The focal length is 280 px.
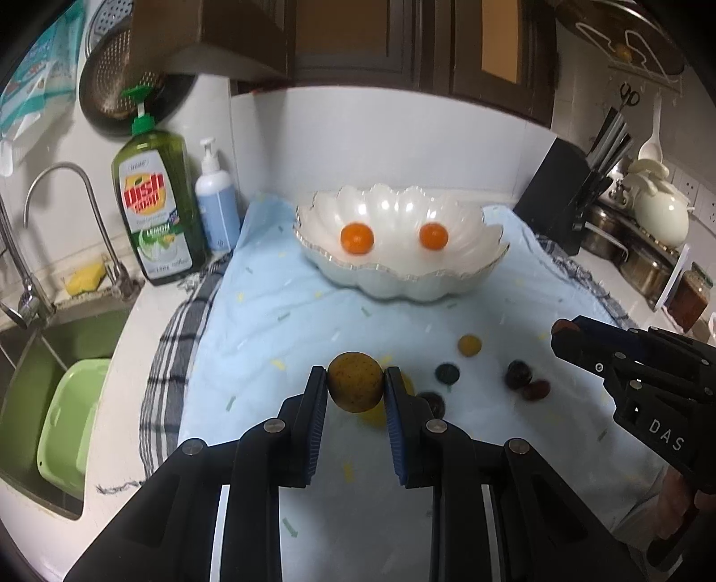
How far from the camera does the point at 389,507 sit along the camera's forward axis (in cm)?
14.9

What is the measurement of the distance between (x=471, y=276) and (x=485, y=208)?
332 mm

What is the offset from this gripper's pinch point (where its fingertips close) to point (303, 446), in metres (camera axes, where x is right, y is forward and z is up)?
(-0.014, -0.061, -0.006)

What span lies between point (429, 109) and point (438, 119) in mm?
28

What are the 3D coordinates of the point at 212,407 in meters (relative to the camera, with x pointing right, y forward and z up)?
(-0.121, 0.200, -0.087)

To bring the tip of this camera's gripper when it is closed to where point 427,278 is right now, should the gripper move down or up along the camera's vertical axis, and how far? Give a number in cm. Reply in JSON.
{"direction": "up", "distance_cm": 5.8}

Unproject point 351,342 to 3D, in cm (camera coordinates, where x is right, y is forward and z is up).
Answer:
(-0.4, 26.5, -3.7)

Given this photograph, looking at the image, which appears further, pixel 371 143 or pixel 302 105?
pixel 371 143

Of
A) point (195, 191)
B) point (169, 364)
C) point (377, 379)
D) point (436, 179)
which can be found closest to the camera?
point (377, 379)

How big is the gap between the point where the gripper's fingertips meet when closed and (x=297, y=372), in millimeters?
120

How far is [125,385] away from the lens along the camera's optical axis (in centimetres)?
20.7

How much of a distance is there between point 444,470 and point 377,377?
0.192 ft

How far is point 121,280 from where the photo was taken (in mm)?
320

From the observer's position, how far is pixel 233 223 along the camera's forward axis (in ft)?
1.217

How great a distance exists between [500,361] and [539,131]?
1.881ft

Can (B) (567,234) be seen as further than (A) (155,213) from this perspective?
Yes

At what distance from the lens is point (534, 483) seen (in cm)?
4.9

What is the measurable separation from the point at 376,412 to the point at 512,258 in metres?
0.365

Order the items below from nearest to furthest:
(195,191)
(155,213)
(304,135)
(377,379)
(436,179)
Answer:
(377,379), (155,213), (195,191), (304,135), (436,179)

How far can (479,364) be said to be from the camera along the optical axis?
9.60 inches

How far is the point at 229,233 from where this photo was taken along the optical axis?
0.372m

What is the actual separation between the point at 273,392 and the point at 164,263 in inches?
10.28

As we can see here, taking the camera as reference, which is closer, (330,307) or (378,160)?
(330,307)

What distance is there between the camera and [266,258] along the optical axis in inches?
15.06

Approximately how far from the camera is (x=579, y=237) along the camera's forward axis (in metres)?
0.421

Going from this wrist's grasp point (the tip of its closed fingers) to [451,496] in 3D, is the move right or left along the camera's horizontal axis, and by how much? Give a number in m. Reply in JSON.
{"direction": "right", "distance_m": 0.022}

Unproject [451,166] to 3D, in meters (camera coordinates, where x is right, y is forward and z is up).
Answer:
(0.188, 0.465, 0.269)
